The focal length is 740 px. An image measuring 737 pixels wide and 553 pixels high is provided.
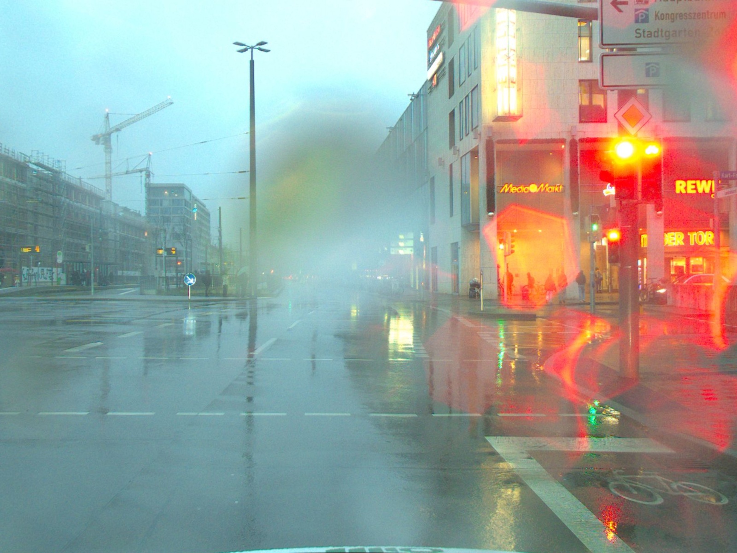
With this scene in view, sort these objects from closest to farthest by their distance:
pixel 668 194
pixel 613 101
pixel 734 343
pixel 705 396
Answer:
pixel 705 396 → pixel 613 101 → pixel 734 343 → pixel 668 194

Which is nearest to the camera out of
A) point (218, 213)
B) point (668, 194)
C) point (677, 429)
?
point (677, 429)

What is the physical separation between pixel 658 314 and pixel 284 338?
44.1 feet

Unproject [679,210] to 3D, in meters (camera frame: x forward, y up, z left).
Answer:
(49.20, 4.13, -20.28)

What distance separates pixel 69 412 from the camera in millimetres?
7768

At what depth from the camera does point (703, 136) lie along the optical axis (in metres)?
45.9

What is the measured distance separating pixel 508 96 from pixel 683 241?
1779 inches

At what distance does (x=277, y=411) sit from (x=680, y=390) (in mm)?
5475

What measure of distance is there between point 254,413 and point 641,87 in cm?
703

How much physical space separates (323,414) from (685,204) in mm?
46671

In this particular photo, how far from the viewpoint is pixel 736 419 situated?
7836 mm

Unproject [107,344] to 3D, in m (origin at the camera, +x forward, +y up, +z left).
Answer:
(14.72, -1.29, 5.23)

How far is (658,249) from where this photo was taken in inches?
1803

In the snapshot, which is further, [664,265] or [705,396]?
[664,265]

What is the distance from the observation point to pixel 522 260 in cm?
5166

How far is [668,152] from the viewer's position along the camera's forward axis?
49.3m

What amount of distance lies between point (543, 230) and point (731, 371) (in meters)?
41.5

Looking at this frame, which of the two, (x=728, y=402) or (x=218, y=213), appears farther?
(x=218, y=213)

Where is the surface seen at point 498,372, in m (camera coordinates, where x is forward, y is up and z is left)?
(45.47, -5.53, -7.85)

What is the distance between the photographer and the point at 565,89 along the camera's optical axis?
1094 cm

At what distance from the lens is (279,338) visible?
16.4 m

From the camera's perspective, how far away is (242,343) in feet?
129

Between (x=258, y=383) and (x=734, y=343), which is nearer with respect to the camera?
(x=258, y=383)
